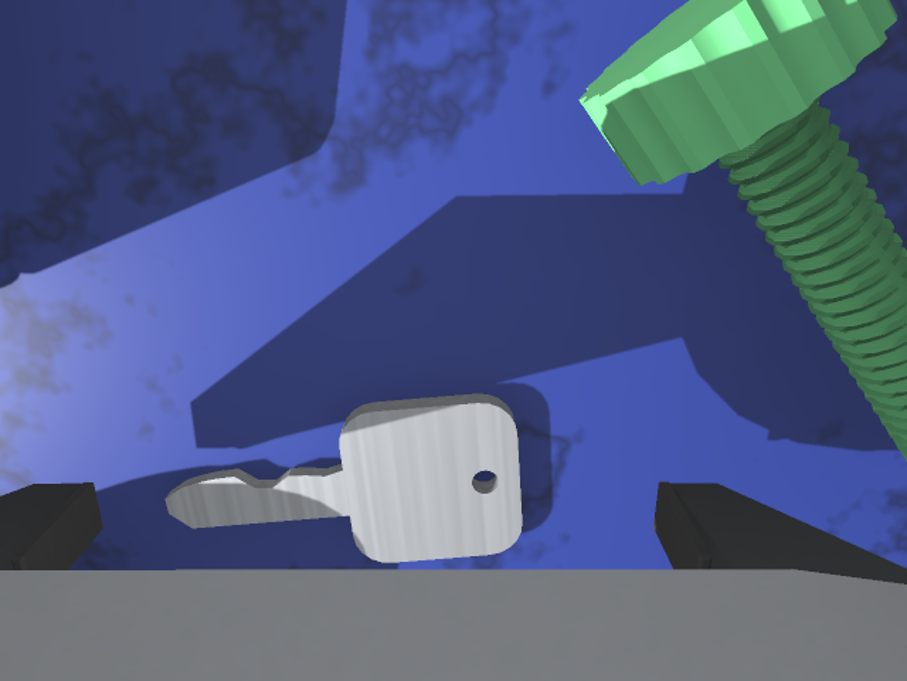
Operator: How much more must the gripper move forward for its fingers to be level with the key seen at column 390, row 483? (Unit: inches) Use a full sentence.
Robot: The approach-axis offset between the TCP and the key seen at column 390, row 483 is 0.3 in.
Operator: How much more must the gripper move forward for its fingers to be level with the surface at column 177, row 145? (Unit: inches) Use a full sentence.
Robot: The approach-axis offset between the TCP and the surface at column 177, row 145 is 0.5 in.
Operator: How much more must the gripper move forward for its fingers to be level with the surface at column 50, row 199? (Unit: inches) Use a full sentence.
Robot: The approach-axis offset between the TCP and the surface at column 50, row 199 is 0.5 in.
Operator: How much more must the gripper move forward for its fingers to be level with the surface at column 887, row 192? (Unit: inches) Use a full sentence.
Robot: The approach-axis offset between the TCP and the surface at column 887, row 192 is 0.5 in.
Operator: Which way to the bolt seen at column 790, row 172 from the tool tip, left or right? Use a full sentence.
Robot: Compared with the jaws, the bolt seen at column 790, row 172 is off to the right.
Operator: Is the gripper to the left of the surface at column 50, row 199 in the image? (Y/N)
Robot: N
